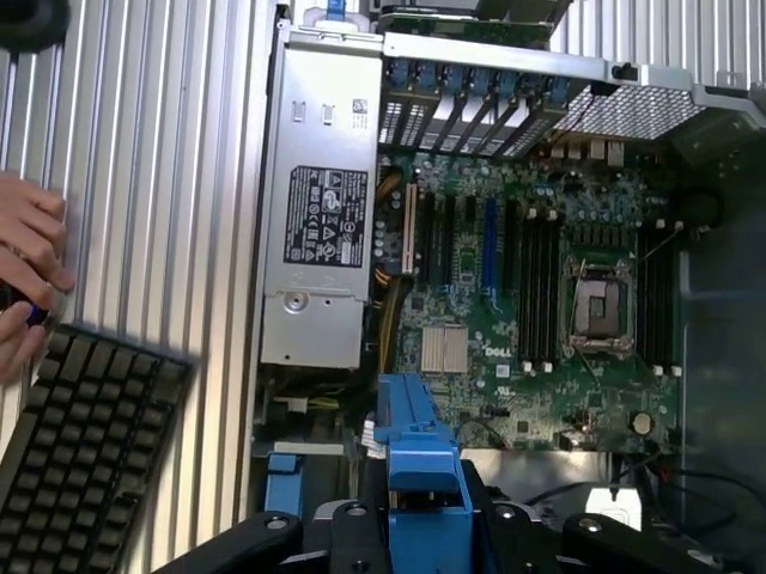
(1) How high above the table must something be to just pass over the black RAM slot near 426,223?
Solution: Its top is 0.017 meters up.
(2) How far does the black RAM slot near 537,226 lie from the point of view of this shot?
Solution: Its depth is about 0.471 meters.
